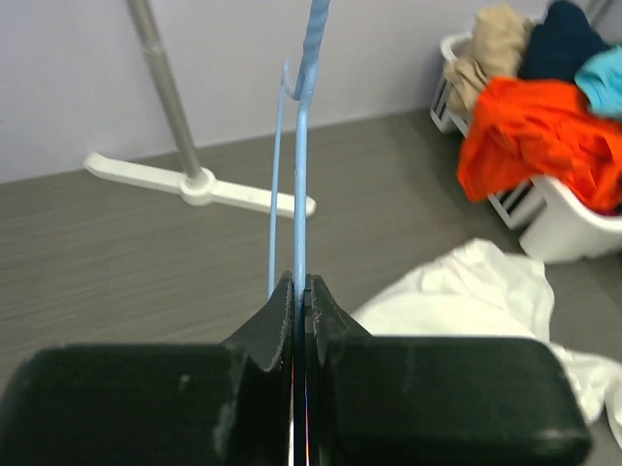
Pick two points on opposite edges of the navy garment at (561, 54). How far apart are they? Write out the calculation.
Actual size: about 7.9 cm
Edge pixels: (535, 28), (577, 71)
Size in the image = sqrt((577 - 535)^2 + (71 - 28)^2) = 60 px
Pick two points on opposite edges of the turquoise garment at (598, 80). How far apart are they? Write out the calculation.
Actual size: about 8.4 cm
Edge pixels: (598, 53), (598, 116)
Size in the image = 116 - 53 = 63 px
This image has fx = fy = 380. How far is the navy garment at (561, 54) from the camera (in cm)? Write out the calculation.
Distance = focal length * actual size / size in the image = 380 * 7.9 / 60 = 50.0 cm
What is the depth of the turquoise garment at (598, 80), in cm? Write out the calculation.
Distance = focal length * actual size / size in the image = 380 * 8.4 / 63 = 50.7 cm
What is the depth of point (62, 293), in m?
0.51
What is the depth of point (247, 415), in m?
0.04
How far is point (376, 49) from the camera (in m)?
0.62
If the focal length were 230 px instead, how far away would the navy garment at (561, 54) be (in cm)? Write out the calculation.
Distance = focal length * actual size / size in the image = 230 * 7.9 / 60 = 30.3 cm
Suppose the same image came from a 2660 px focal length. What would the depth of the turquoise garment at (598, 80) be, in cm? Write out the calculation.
Distance = focal length * actual size / size in the image = 2660 * 8.4 / 63 = 354.7 cm
